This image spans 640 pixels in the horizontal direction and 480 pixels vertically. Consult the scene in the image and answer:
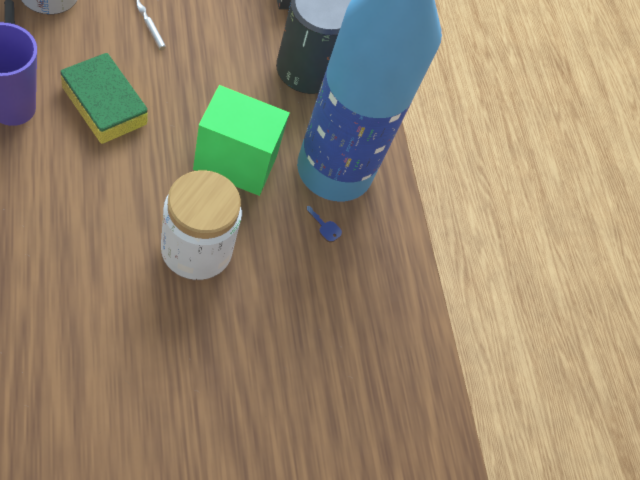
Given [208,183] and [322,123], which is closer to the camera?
[208,183]

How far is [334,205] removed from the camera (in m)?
0.893

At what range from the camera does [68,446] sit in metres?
0.719

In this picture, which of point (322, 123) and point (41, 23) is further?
point (41, 23)

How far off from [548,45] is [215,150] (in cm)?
155.1

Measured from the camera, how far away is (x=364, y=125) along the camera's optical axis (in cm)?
77.3

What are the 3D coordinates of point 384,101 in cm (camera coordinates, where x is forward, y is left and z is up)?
(74.1, -5.9, 12.6)

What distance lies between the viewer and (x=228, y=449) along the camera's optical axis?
74.7 cm

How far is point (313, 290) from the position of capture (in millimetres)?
840

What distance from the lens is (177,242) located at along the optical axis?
75.6cm

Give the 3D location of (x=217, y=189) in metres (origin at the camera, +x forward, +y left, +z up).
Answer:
(0.754, 0.095, 0.047)

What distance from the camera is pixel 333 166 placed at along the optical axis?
0.841 metres

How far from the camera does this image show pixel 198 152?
2.776ft

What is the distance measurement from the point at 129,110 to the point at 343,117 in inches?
9.49

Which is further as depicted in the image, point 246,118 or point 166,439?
point 246,118

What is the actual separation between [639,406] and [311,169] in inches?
45.41

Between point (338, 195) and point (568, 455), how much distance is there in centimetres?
99.4
